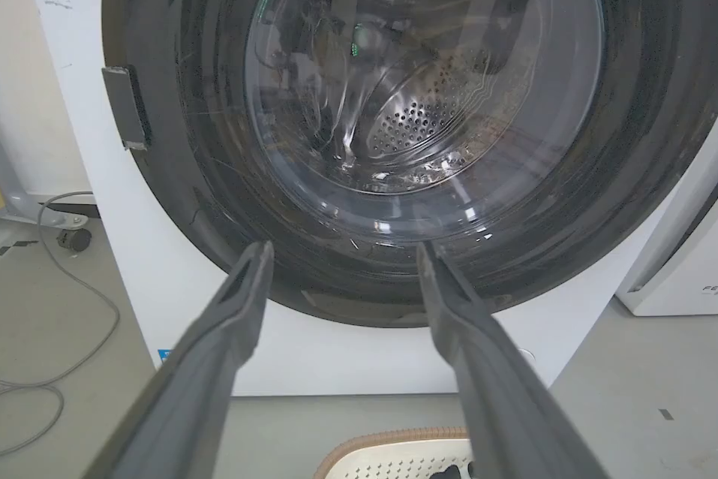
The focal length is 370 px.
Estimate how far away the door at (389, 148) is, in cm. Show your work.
True size ≈ 47.5 cm
Endpoints: (131, 148), (698, 148)
Apparent size = 698 − 131 = 567 px
Depth = focal length × true size / apparent size = 370 × 47.5 / 567 = 31.0 cm
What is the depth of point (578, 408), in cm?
60.6
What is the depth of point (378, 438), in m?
0.40
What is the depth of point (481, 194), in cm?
39.7
